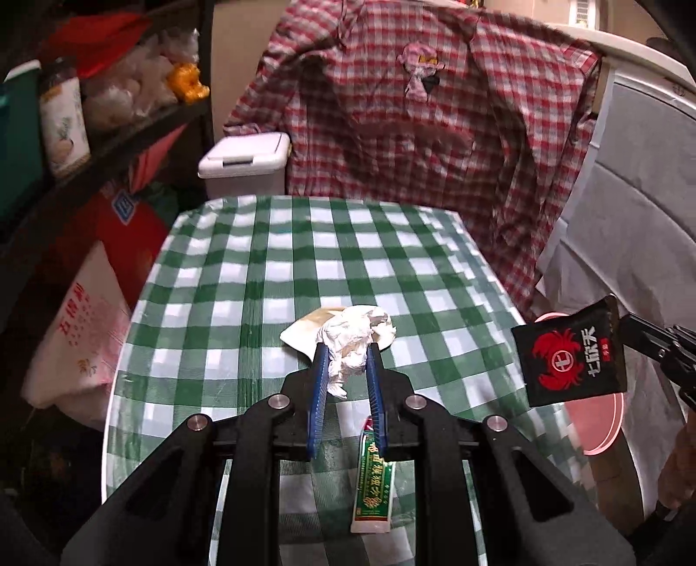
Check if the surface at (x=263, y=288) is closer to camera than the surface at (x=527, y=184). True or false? True
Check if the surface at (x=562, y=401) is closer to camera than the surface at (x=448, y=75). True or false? True
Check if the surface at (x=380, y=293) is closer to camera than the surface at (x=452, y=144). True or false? True
